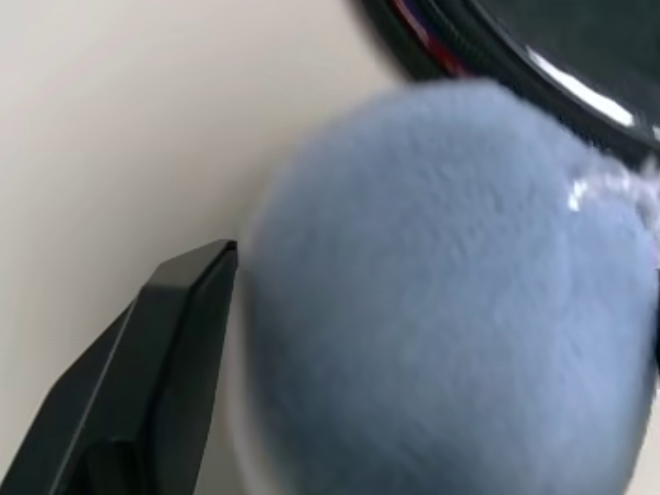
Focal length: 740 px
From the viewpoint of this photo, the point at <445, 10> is 16.8 cm away.
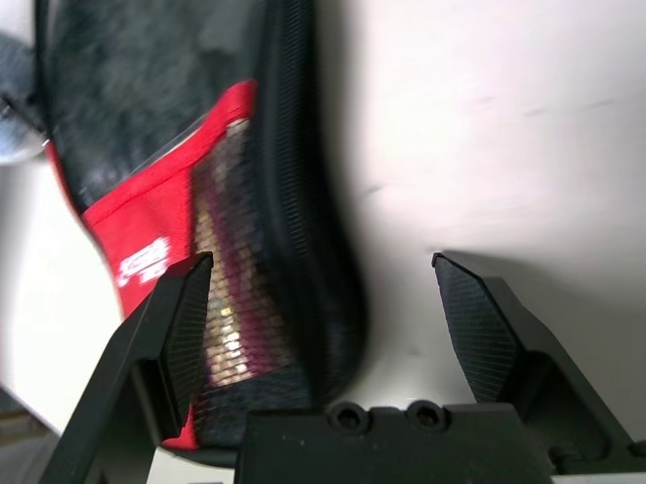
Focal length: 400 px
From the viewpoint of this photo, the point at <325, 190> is 15.3 cm away.
